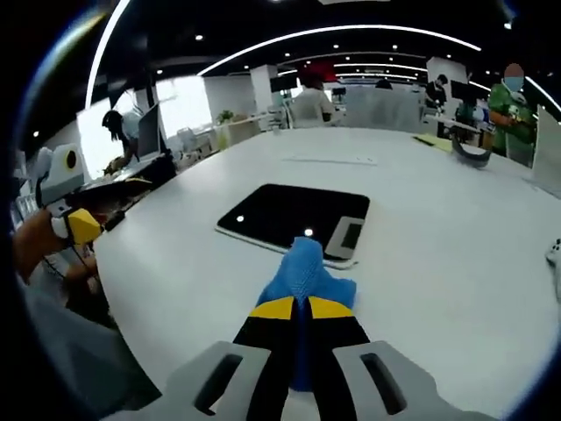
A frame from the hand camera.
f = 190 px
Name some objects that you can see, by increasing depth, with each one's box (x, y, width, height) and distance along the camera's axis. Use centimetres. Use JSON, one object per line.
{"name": "yellow notepad", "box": [413, 134, 39, 19], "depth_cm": 58.4}
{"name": "black computer monitor", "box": [138, 104, 23, 56], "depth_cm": 64.9}
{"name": "black computer monitor", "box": [270, 75, 27, 17], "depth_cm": 307.2}
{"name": "green potted plant", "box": [217, 110, 17, 15], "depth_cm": 355.3}

